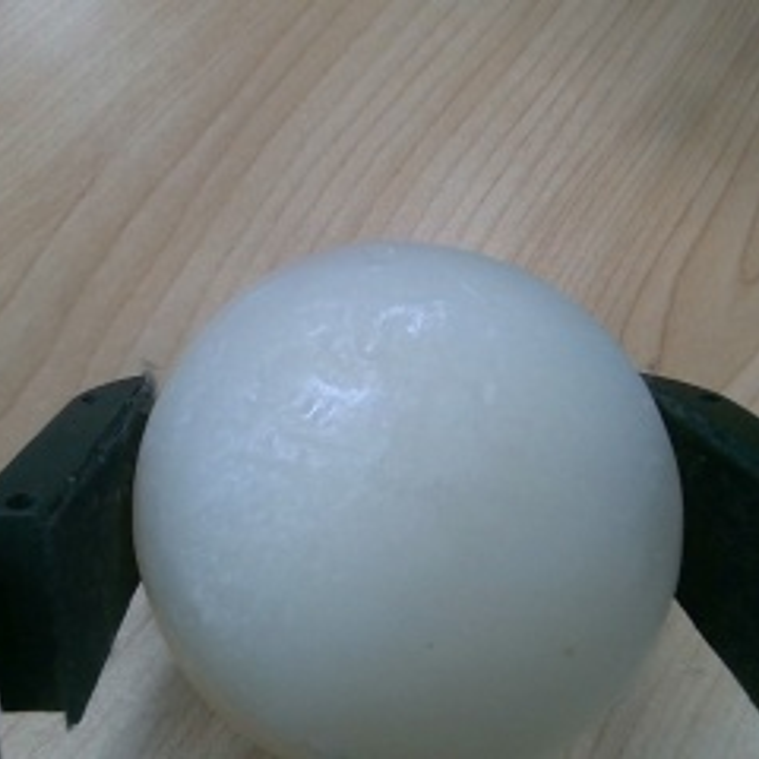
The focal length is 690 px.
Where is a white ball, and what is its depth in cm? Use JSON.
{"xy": [409, 501], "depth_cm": 6.7}
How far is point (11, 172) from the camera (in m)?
0.155
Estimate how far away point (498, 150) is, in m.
0.156
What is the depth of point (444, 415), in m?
0.070
